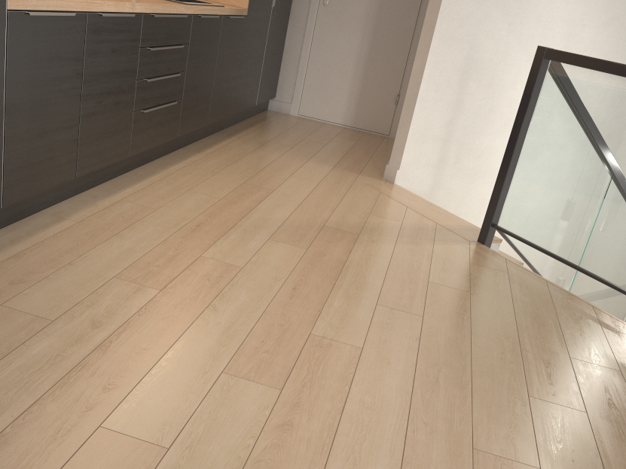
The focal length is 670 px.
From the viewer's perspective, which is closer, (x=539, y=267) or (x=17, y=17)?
(x=17, y=17)

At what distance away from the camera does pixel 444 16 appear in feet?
13.2

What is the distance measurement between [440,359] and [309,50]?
4.11 m

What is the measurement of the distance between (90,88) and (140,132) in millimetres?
604

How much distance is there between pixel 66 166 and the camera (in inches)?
109

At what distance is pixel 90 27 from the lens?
2.70m

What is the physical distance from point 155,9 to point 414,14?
9.46 feet

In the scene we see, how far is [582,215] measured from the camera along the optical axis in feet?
10.0

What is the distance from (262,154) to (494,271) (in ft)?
6.08

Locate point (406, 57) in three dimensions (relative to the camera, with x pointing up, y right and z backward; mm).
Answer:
(1473, 776, -5647)

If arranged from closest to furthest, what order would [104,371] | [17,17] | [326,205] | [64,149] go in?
[104,371], [17,17], [64,149], [326,205]

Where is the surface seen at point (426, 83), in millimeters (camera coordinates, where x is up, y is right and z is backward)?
(924, 697, -4162)

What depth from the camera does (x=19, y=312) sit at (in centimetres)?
198

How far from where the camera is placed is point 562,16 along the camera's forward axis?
4.56 meters

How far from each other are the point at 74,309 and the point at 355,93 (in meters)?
4.18

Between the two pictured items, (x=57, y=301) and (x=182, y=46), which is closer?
(x=57, y=301)

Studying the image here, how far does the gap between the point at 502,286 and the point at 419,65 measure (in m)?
1.72

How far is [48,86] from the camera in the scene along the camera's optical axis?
251 cm

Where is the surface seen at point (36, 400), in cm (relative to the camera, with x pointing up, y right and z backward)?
(-41, -68, -161)

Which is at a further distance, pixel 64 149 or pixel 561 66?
pixel 561 66

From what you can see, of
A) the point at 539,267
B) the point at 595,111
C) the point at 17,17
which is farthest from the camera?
the point at 539,267

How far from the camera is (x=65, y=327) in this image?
1.95m

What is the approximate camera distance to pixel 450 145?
14.7 ft
